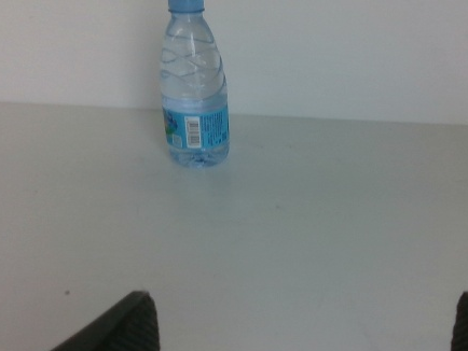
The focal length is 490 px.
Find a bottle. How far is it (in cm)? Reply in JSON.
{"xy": [192, 75], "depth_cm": 47.6}
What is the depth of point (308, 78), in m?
0.62
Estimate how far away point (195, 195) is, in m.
0.47
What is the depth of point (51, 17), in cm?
58.8
